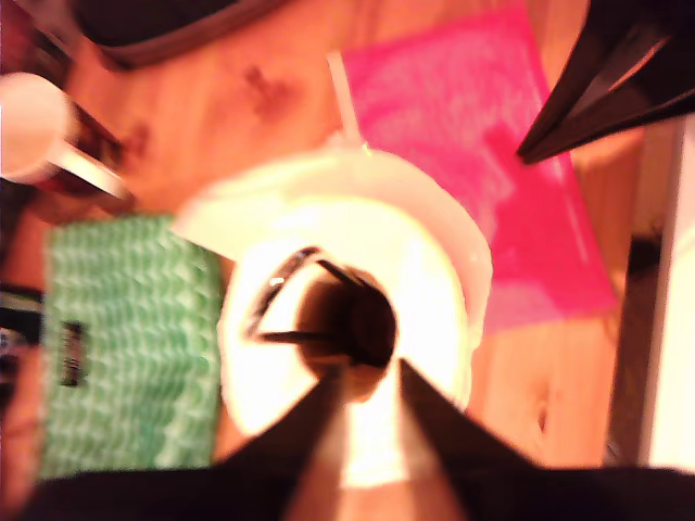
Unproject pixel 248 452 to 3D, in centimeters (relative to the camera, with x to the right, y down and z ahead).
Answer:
(-1.9, 3.3, 8.7)

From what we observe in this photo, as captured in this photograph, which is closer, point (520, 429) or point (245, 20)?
point (520, 429)

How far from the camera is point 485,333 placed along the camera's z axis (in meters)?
0.378

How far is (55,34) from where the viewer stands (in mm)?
434

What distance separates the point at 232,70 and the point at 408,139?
0.174 m

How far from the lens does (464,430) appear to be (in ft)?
0.302

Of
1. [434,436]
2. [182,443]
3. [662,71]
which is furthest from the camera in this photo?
[182,443]

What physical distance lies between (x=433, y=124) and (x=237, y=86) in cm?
17.9

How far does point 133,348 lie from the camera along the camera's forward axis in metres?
0.393

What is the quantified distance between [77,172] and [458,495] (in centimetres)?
39.2

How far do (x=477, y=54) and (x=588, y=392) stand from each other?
11.15 inches

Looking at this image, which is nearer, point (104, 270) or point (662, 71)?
point (662, 71)

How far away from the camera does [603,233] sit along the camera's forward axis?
0.378 meters

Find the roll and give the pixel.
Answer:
[436,283]

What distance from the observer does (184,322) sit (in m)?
0.366

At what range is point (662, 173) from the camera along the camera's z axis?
378 mm

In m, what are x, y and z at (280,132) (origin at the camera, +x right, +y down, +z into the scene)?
(-0.065, -0.116, 0.429)

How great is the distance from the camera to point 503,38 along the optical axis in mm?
413
